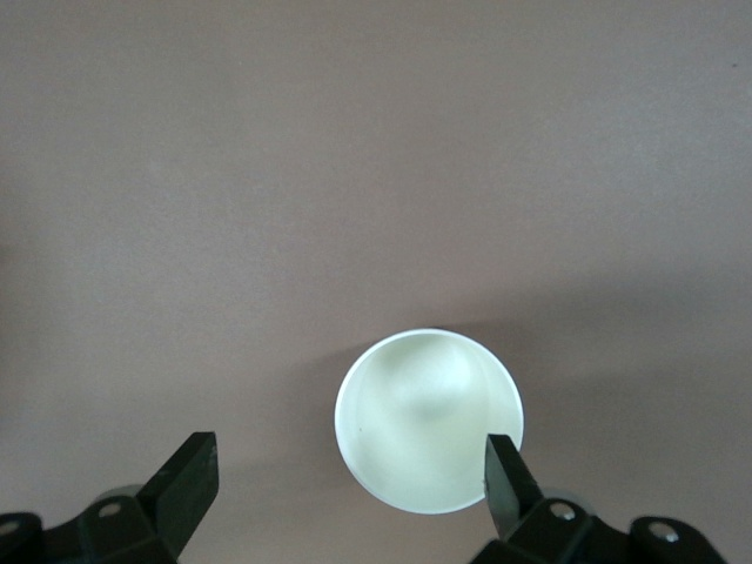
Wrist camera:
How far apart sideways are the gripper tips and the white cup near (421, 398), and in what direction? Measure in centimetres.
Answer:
For the white cup near (421, 398): 3.4 cm right.
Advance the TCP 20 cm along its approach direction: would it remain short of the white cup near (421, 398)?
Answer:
No.
